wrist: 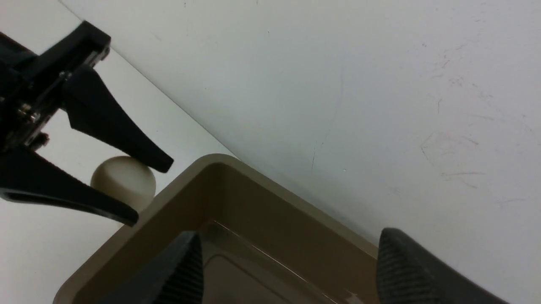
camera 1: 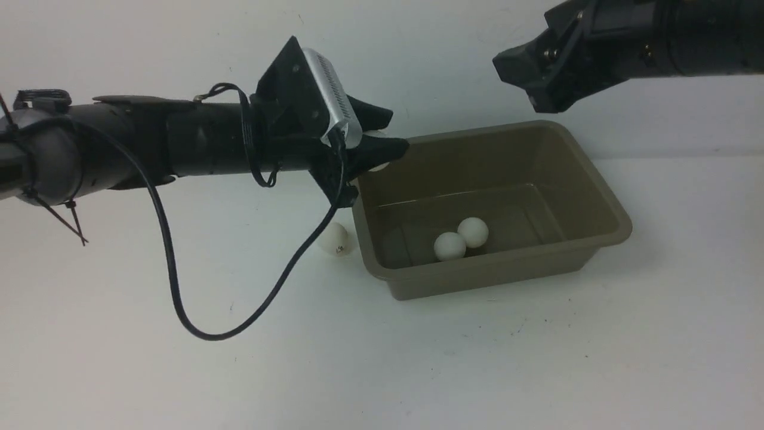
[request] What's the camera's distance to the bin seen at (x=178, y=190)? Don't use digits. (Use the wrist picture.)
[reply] thirty-nine centimetres
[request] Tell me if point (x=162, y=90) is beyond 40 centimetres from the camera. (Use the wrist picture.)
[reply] yep
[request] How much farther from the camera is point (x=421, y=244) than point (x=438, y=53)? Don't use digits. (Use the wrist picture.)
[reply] ten centimetres
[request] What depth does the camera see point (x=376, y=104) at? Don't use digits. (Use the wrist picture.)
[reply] thirty-eight centimetres
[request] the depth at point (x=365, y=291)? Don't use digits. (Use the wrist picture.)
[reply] forty-three centimetres
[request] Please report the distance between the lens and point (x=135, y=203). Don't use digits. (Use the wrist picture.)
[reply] twenty-two centimetres
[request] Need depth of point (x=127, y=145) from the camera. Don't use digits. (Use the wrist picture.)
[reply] twenty-two centimetres
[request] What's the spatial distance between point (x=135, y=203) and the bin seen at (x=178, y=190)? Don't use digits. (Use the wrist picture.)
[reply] seventeen centimetres
